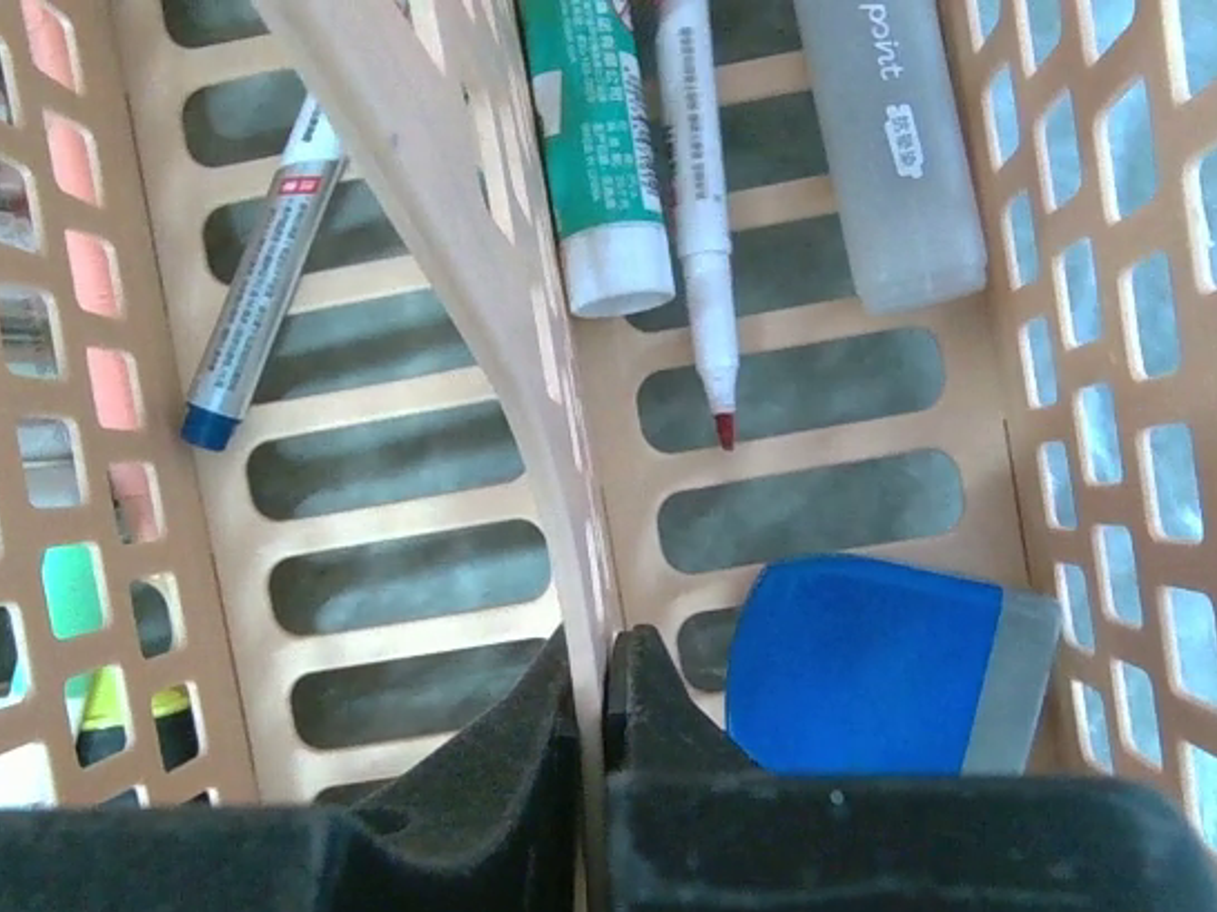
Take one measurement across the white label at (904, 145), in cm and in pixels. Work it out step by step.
Actual span ≈ 1.5 cm
Opposite edges: (894, 104), (913, 178)
Span in the image = √((913 − 894)² + (178 − 104)²) = 76 px
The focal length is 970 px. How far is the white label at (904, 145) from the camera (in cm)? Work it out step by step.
Distance = focal length × actual span / span in the image = 970 × 1.5 / 76 = 19.1 cm
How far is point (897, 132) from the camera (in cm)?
18.8
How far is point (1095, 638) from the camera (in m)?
0.184
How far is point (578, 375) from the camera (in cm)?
20.3
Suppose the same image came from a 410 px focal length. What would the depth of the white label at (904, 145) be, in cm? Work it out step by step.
Distance = focal length × actual span / span in the image = 410 × 1.5 / 76 = 8.1 cm
